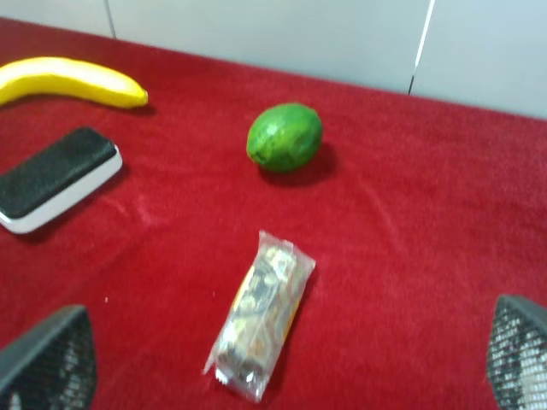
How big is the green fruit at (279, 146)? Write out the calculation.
Actual size ≈ 7.6 cm
Endpoints: (268, 170), (301, 104)
Size in pixels = sqrt((301 - 268)^2 + (170 - 104)^2) = 74 px
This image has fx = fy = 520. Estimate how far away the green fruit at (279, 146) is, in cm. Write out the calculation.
Depth = focal length * actual size / size in pixels = 520 * 7.6 / 74 = 53.4 cm
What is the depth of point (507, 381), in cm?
12.8
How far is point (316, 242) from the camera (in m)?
0.492
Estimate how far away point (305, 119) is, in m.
0.522
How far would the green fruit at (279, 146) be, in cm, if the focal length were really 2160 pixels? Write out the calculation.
Depth = focal length * actual size / size in pixels = 2160 * 7.6 / 74 = 221.8 cm
